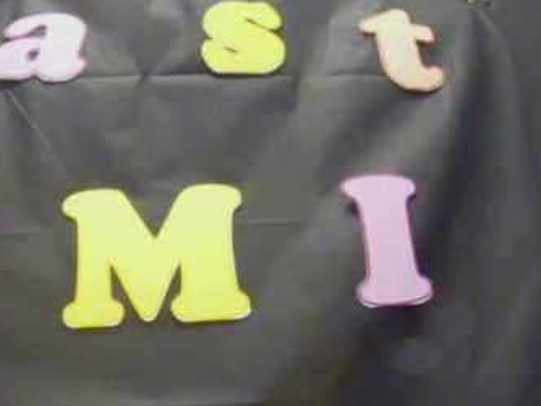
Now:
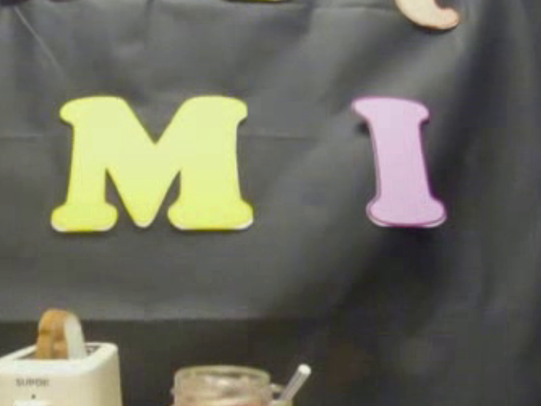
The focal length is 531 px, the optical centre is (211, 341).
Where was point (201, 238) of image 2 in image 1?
[203, 329]
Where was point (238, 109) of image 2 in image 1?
[233, 196]
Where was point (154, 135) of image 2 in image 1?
[153, 228]
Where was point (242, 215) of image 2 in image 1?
[240, 306]
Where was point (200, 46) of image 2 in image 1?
[192, 129]
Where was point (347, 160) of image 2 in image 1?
[337, 243]
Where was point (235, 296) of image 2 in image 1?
[237, 382]
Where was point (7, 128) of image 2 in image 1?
[12, 224]
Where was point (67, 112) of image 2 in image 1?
[69, 206]
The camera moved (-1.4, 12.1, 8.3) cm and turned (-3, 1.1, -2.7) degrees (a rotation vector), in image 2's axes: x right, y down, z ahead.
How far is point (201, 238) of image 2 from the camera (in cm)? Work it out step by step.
In image 1: (203, 329)
Lens distortion: too large to triangulate
Estimated depth ≈ 87.6 cm
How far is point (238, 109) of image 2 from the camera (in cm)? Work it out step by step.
In image 1: (233, 196)
Lens distortion: too large to triangulate
Estimated depth ≈ 88.5 cm
